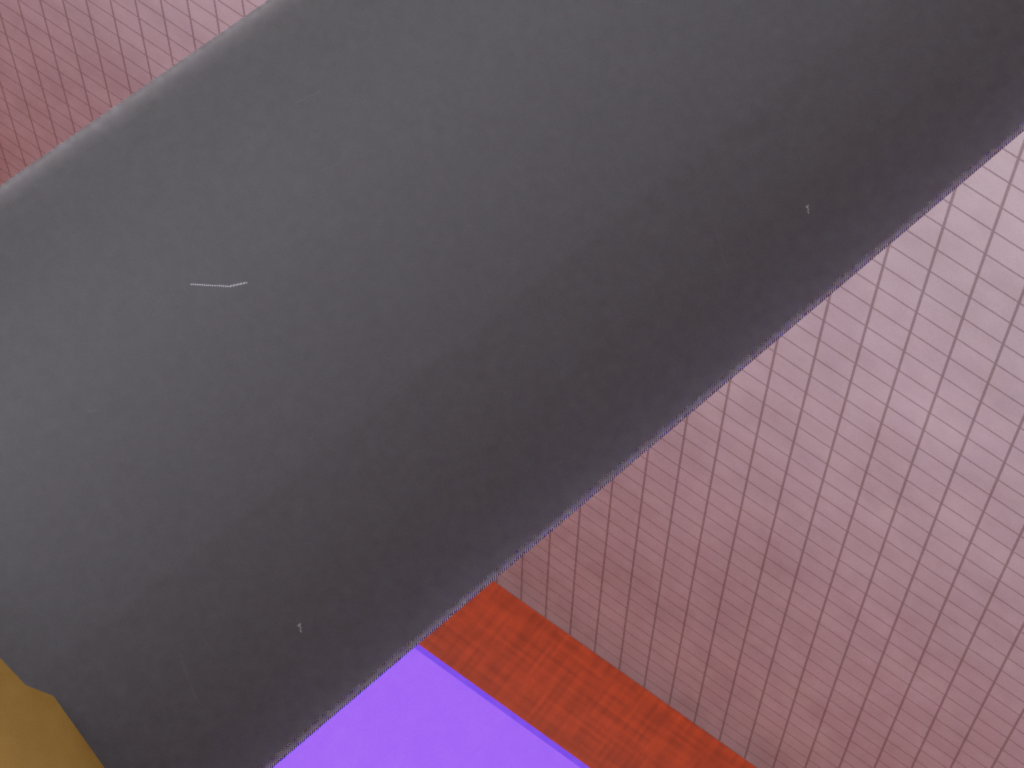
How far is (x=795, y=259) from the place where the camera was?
1.325 feet

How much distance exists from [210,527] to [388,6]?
79mm

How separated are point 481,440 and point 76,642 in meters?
0.061

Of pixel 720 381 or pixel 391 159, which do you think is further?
pixel 720 381

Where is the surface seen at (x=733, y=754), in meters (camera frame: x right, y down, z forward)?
(0.131, 0.219, 1.733)

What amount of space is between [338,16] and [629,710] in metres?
1.382

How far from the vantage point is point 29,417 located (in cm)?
34.4

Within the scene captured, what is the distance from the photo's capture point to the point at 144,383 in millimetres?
348

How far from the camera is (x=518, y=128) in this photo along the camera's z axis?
0.375 m

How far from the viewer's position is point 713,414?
1352mm

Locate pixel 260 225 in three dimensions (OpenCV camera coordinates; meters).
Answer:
(-0.031, -0.020, 0.362)

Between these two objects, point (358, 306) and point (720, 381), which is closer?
point (358, 306)

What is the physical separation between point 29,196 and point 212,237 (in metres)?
0.027

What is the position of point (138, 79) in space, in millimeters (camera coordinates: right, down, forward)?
(-190, -155, 1492)

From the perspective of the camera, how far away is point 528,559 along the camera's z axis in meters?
1.699

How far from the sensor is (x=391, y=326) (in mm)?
362

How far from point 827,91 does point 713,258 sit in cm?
2.9

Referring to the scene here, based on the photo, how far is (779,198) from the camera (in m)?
0.396

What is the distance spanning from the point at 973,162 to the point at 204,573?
0.144 meters

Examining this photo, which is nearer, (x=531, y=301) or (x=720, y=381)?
(x=531, y=301)

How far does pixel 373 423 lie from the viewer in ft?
1.179
